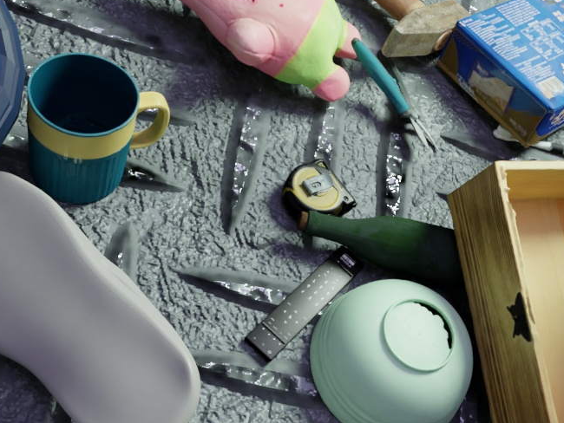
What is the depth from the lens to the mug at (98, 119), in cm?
67.0
